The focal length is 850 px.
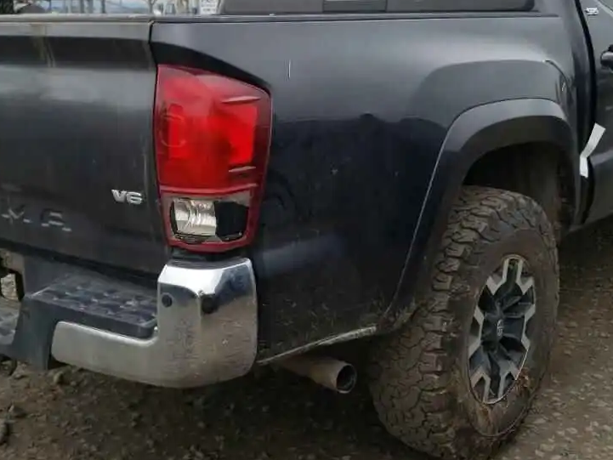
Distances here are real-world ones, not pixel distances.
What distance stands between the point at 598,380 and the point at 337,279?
171cm

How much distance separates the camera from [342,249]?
91.6 inches

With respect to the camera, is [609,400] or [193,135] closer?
[193,135]

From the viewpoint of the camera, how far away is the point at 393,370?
2664 millimetres

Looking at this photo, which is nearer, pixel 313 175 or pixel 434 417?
pixel 313 175

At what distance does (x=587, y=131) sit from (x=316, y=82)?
158 centimetres

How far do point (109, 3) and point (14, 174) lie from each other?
43.5 feet

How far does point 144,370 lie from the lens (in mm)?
2111

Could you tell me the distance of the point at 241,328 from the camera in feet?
6.90

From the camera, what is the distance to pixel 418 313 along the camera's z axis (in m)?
2.62

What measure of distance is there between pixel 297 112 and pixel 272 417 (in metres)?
1.49

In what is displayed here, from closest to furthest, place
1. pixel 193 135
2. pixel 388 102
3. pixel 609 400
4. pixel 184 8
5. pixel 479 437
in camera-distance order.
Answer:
pixel 193 135
pixel 388 102
pixel 479 437
pixel 609 400
pixel 184 8

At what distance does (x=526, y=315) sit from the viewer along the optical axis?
302cm

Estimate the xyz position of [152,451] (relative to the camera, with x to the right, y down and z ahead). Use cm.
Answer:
(-54, 77, 303)

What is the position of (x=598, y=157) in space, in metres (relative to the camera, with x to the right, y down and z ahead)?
(1.18, -0.29, 3.46)

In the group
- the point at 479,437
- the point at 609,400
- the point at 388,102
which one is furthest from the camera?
the point at 609,400

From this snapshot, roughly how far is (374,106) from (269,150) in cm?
40

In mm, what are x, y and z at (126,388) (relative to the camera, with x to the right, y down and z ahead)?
(-730, 637, 3490)

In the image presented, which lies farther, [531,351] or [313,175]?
[531,351]

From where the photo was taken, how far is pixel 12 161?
7.87 feet

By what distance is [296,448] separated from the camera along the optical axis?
3.05 metres

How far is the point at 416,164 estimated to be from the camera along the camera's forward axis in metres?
2.43

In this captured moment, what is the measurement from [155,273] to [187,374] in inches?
11.0
